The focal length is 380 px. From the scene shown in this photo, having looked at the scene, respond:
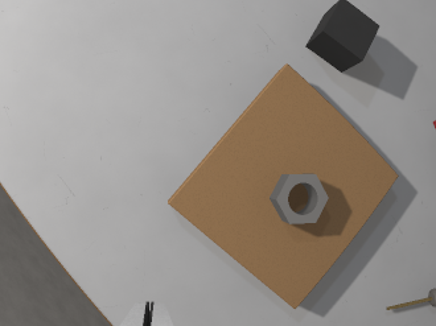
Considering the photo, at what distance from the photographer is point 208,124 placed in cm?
27.3

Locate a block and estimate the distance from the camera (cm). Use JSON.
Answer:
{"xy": [342, 36], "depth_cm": 25.2}

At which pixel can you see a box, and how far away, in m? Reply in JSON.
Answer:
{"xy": [254, 171], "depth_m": 0.254}

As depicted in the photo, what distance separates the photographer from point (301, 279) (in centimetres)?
25.7

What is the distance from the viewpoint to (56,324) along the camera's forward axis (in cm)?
70.5

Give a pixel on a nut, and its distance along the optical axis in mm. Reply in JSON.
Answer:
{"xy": [312, 203], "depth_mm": 249}

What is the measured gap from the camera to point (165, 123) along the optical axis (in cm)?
26.9
